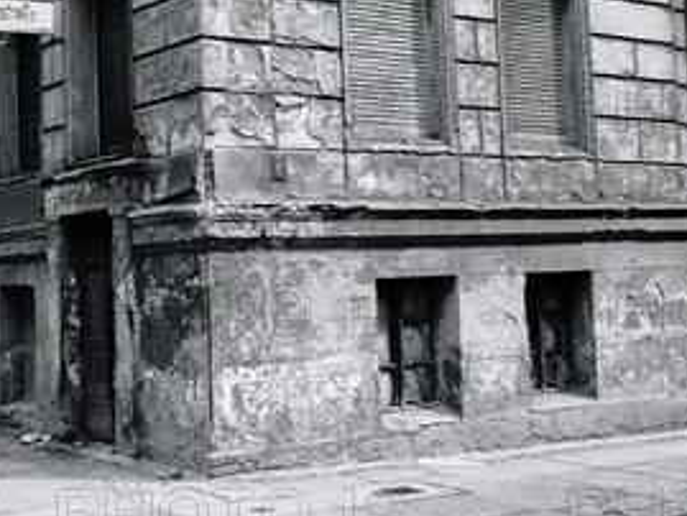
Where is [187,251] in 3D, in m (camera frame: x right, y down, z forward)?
(-1.34, -0.06, 10.53)

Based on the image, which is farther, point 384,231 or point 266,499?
point 384,231

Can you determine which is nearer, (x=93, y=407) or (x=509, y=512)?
(x=509, y=512)

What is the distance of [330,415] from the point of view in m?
11.0

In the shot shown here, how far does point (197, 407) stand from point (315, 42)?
11.4 feet

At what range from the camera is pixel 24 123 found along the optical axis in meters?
14.4

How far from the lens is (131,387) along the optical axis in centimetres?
1132

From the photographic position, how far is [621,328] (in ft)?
44.3

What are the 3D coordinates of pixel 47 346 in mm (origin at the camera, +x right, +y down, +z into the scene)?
(-3124, 926, 12963)

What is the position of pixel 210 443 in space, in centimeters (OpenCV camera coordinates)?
(-110, 153, 1027)

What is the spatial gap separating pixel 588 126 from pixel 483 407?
11.2ft

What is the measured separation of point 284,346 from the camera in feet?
35.1

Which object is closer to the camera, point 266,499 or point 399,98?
point 266,499

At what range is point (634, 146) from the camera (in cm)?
1390

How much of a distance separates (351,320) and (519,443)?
2.42 m

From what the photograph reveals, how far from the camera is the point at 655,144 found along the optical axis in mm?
14120

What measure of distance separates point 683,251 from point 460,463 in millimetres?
4517

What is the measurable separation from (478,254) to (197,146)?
324cm

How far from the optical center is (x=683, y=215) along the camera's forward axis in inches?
561

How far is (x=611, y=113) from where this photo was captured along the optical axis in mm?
13665

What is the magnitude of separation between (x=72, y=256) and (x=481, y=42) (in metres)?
4.75
